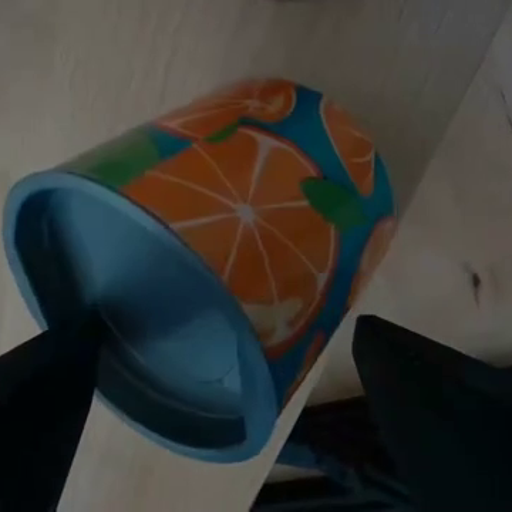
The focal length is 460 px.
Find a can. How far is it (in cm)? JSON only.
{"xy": [209, 228], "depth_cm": 7.8}
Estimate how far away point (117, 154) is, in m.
0.087
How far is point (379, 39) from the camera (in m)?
0.123
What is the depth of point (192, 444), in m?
0.104
